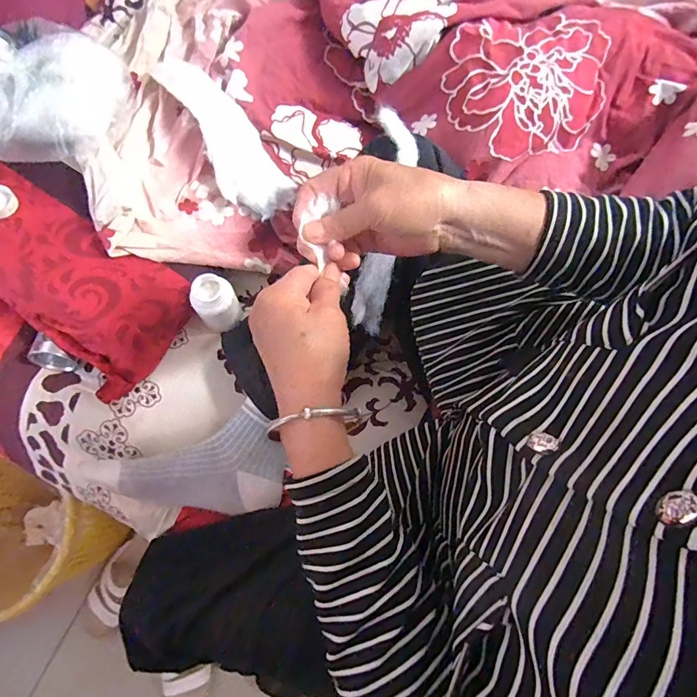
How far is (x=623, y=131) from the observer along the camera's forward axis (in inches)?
21.20

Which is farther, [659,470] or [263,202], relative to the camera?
[263,202]

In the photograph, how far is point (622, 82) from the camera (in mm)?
521

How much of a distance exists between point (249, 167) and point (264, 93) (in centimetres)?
11.3

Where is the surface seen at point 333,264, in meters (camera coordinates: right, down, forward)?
(-0.012, -0.068, 0.336)

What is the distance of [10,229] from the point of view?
49.4 cm

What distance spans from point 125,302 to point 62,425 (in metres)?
0.180

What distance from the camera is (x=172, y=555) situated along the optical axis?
478 mm

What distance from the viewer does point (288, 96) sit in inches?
22.17

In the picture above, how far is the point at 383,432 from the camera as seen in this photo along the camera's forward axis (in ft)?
1.710

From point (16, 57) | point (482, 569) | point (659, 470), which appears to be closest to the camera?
point (659, 470)

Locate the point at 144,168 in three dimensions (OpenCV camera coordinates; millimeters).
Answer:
(-263, -232, 538)

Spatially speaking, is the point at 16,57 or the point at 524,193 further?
the point at 16,57

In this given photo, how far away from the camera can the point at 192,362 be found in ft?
1.796

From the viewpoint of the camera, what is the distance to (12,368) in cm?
52.3

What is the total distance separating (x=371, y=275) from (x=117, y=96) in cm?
40.6

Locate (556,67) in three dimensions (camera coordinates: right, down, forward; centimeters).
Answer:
(24.6, -33.2, 49.3)

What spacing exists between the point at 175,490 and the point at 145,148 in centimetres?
44.1

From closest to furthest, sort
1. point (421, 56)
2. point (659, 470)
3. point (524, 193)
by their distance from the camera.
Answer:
point (659, 470) < point (524, 193) < point (421, 56)

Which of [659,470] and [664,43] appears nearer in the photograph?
[659,470]

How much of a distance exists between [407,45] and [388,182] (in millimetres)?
327

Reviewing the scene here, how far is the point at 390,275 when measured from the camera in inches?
17.65

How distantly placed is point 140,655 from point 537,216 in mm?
600
